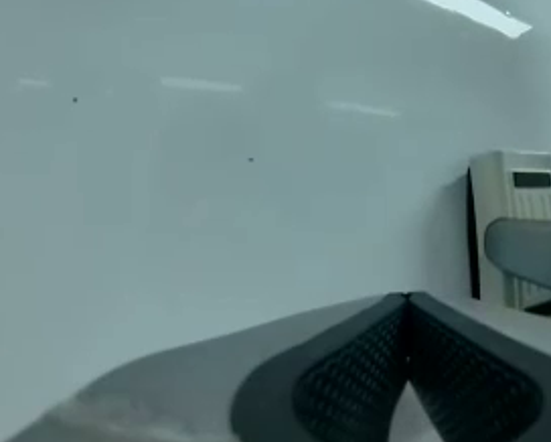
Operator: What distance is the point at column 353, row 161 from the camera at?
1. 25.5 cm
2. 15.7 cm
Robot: 2. 15.7 cm
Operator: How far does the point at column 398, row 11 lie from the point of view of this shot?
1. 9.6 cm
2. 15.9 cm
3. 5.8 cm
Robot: 2. 15.9 cm
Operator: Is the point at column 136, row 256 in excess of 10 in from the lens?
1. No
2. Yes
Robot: 1. No
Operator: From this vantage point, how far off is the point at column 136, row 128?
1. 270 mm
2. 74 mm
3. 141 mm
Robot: 3. 141 mm
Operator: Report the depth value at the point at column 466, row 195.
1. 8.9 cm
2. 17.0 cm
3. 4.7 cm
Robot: 2. 17.0 cm
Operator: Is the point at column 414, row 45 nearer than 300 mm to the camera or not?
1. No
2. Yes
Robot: 2. Yes
